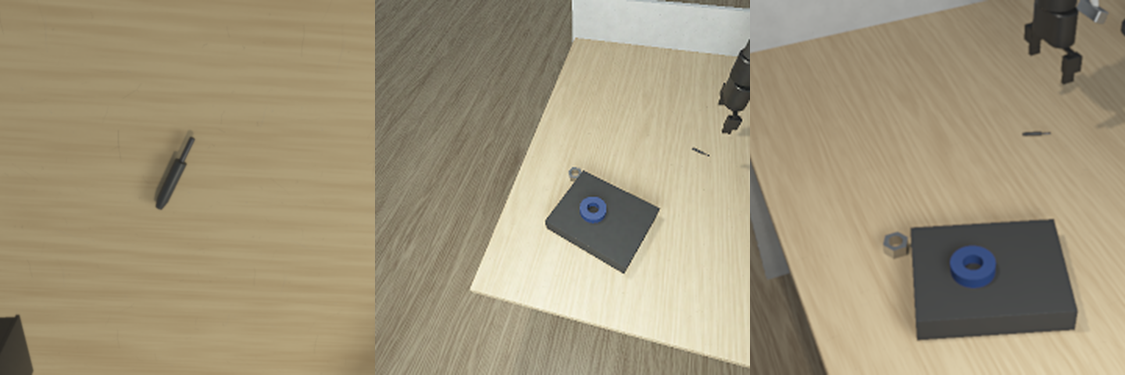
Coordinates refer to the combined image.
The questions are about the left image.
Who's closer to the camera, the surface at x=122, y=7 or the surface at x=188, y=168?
The surface at x=122, y=7
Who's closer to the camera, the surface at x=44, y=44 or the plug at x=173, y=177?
The surface at x=44, y=44
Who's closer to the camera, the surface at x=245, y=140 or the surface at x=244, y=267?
The surface at x=245, y=140
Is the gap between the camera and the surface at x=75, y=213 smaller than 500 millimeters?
Yes
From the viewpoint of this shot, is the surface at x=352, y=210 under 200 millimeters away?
No
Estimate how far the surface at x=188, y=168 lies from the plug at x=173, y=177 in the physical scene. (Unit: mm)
About 13 millimeters
